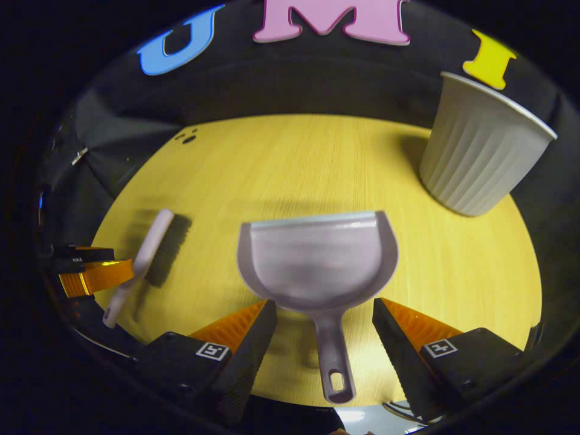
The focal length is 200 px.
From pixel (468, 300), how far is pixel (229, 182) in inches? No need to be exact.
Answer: 18
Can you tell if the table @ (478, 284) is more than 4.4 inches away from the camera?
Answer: yes
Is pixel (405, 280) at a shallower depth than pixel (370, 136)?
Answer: yes
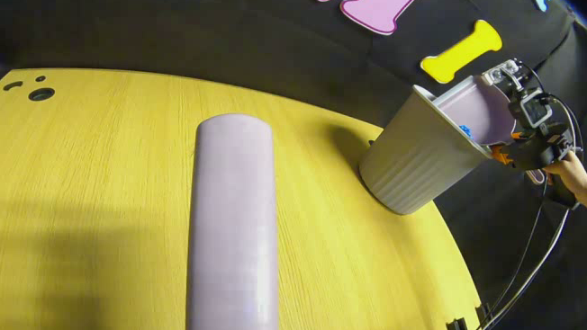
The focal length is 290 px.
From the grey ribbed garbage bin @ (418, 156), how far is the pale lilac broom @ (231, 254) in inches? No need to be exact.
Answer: 19
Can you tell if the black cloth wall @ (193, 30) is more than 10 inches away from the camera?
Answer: yes
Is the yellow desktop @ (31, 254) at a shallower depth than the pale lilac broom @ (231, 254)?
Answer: no
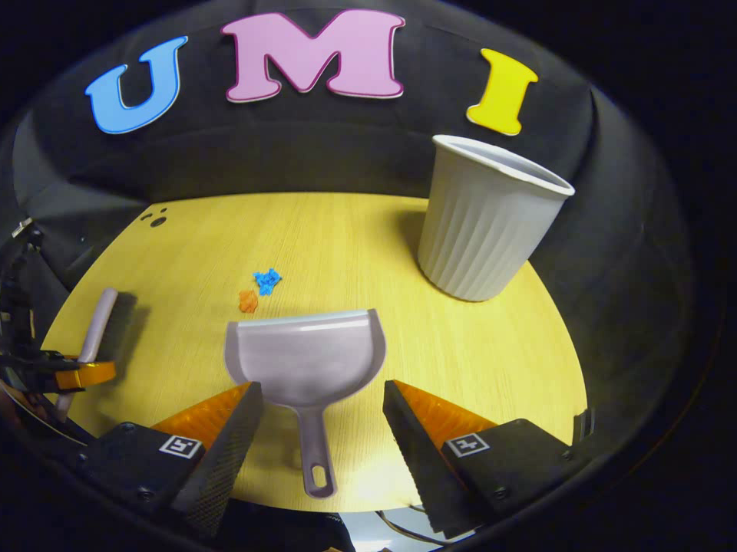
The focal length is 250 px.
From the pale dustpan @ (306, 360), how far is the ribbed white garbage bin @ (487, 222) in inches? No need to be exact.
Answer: 12
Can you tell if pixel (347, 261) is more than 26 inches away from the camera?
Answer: no
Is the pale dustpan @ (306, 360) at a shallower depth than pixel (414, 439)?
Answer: no
